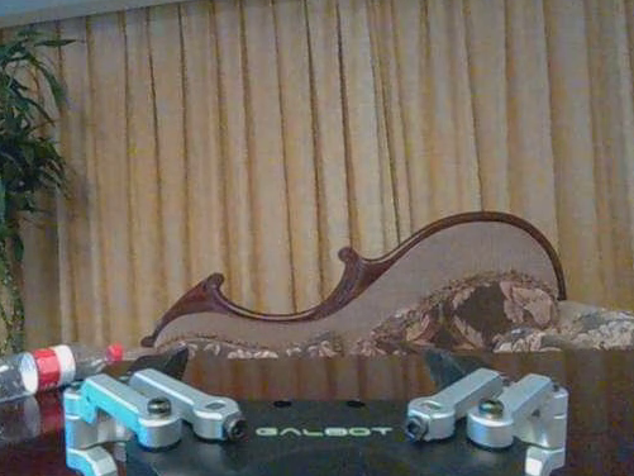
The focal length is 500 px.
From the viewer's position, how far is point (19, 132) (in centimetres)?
208.1

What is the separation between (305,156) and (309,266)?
1.869ft

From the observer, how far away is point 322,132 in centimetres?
254.8

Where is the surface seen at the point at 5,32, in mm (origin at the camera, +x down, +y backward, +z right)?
(-1184, -2718, -1787)

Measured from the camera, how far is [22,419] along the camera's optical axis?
0.60 m

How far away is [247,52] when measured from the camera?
8.577ft

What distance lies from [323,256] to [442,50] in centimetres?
120.2

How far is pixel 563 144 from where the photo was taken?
8.130ft

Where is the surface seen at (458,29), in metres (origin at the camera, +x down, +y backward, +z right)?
(-1.045, -2.536, 0.708)

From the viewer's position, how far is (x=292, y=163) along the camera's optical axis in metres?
2.58

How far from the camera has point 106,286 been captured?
2.69m

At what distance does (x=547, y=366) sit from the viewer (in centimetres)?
73.2

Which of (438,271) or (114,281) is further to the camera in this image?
(114,281)

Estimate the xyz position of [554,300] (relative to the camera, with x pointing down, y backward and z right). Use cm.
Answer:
(21.1, -170.6, 79.5)

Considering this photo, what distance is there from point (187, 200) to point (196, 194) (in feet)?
0.21

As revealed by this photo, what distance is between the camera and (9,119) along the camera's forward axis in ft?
6.79

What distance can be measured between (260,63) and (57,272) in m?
1.62

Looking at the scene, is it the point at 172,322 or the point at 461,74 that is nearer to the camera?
the point at 172,322

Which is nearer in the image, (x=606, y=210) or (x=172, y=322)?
(x=172, y=322)

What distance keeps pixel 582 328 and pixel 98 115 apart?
99.39 inches

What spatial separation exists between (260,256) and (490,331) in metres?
1.29
